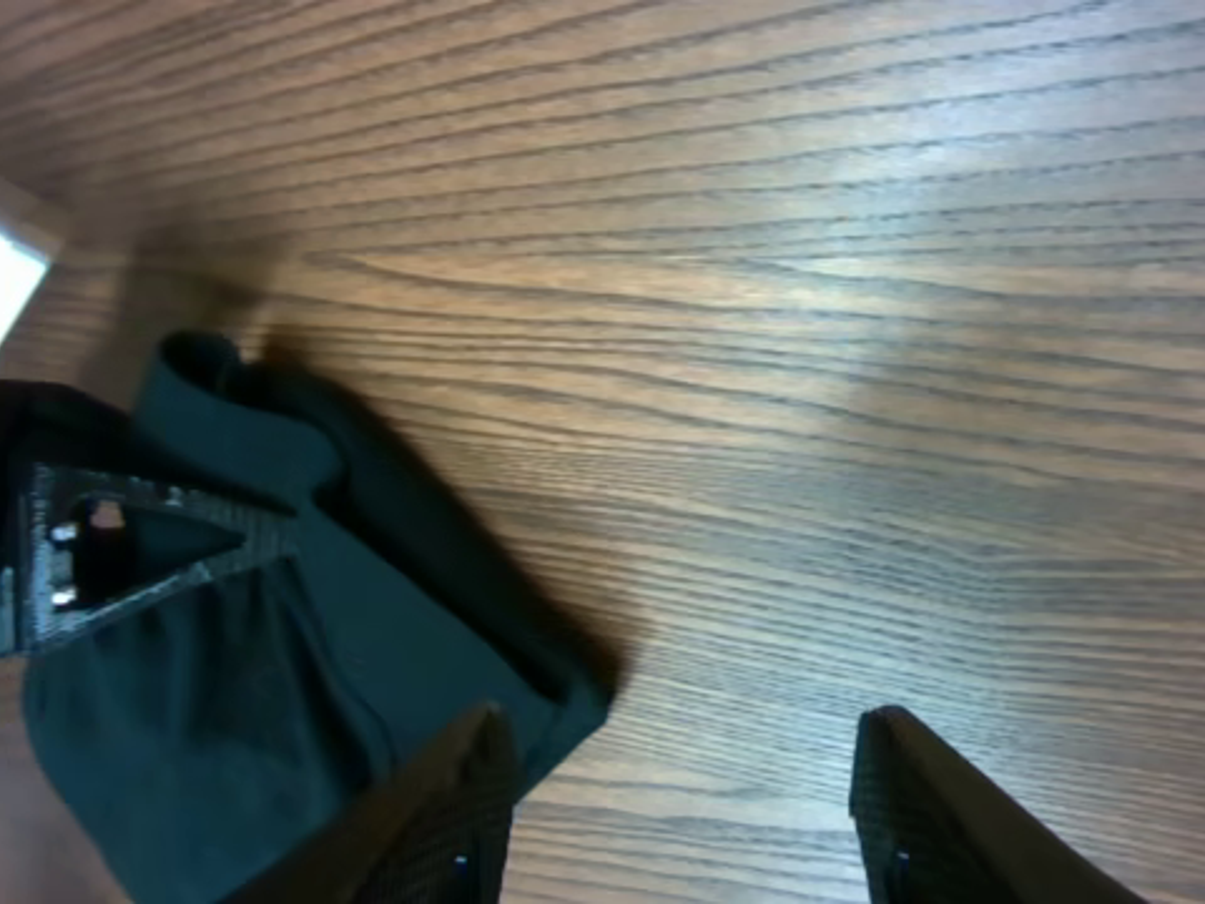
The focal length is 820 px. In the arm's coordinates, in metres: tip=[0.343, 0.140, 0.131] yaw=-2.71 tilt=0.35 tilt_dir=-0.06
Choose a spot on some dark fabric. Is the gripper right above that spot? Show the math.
Dark fabric: at (249, 701)
Where the gripper would land: (838, 449)
Gap right in the picture ≈ -0.215 m
Gap up in the picture ≈ -0.117 m
Picture right, in the arm's axes = (cos(yaw), sin(yaw)) = (cos(-2.71), sin(-2.71)) = (-0.908, -0.418)
Picture up, in the arm's axes = (-sin(yaw), cos(yaw)) = (0.418, -0.908)
Move = gap right × picture right + gap up × picture up = -0.215 × (-0.908, -0.418) + (-0.117) × (0.418, -0.908) = (0.146, 0.196) m
Goal = tip + move = (0.343, 0.140) + (0.146, 0.196) = (0.489, 0.336) m
Distance to move = √(0.146² + 0.196²) = 0.244 m
Lined up (within 0.02 m)? 0.244 ≥ 0.02, so no
